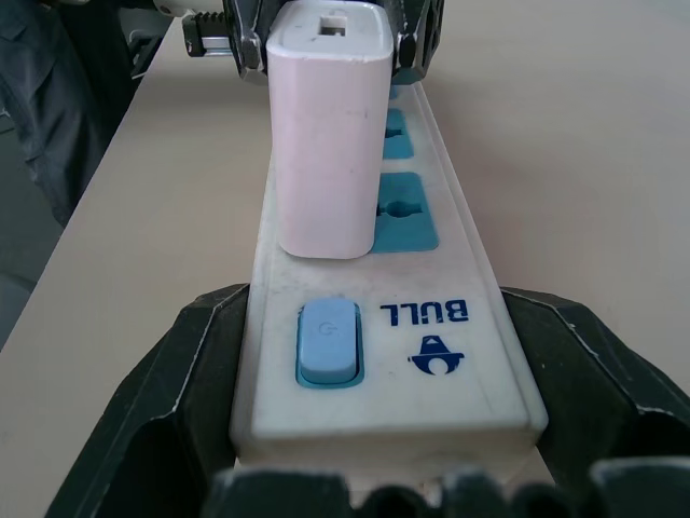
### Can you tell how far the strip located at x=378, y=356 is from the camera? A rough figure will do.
8 cm or so.

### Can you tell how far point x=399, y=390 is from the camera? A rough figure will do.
8 cm or so.

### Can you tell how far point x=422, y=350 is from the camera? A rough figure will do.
8 cm or so.

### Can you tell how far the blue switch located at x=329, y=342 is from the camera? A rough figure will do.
8 cm or so.

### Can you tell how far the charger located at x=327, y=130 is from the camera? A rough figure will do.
8 cm or so.

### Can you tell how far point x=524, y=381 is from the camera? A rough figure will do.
8 cm or so.

